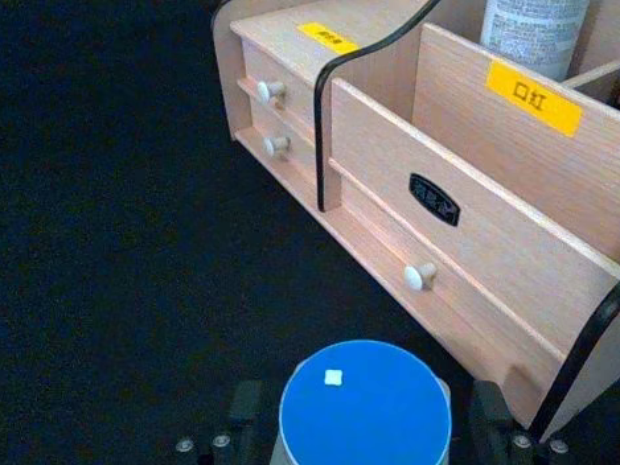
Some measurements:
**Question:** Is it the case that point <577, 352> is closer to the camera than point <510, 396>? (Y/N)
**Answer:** Y

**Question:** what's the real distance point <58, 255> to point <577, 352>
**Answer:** approx. 27.0 cm

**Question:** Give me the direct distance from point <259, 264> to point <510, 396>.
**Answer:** approx. 14.5 cm

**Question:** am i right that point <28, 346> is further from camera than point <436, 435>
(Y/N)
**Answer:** Y

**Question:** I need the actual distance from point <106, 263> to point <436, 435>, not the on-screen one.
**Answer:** approx. 21.2 cm

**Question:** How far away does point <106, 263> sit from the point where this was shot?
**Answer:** approx. 29.7 cm

